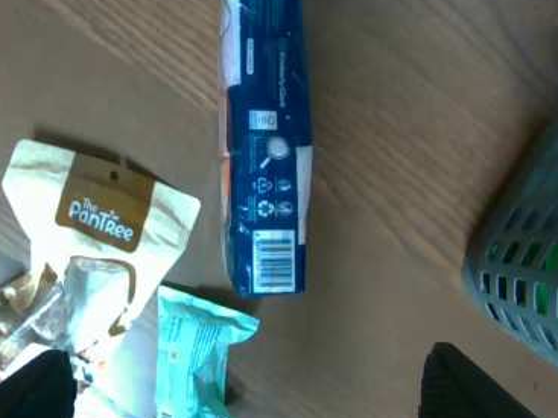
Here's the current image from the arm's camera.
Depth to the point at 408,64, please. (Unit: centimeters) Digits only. 47.2
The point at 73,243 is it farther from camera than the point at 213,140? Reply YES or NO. NO
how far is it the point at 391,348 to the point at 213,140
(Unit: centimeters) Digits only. 24.9
